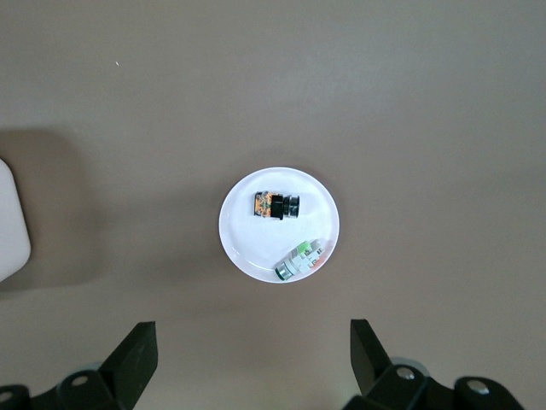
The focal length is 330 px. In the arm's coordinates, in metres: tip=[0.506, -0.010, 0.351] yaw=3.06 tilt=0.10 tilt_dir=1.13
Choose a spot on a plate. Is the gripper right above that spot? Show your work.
Plate: at (257, 243)
Spot straight below the gripper: (273, 199)
Gap right in the picture: about -0.027 m
Gap up in the picture: about -0.076 m
Picture right, in the arm's axes = (cos(yaw), sin(yaw)) = (cos(3.06), sin(3.06)) = (-0.997, 0.082)
Picture up, in the arm's axes = (-sin(yaw), cos(yaw)) = (-0.082, -0.997)
Move = gap right * picture right + gap up * picture up = -0.027 * (-0.997, 0.082) + (-0.076) * (-0.082, -0.997) = (0.033, 0.074) m
New position = tip + move = (0.506, -0.010) + (0.033, 0.074) = (0.539, 0.064) m
Distance to move = sqrt(0.033^2 + 0.074^2) = 0.081 m
Lined up (within 0.02 m)? 0.081 >= 0.02, so no
